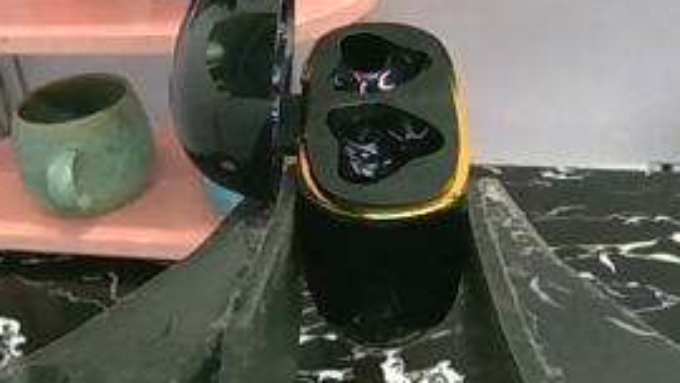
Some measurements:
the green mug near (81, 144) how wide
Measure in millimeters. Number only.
102
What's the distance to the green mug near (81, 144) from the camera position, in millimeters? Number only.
723
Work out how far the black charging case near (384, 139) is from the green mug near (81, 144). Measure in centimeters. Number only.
63.4
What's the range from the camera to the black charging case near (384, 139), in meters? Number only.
0.133
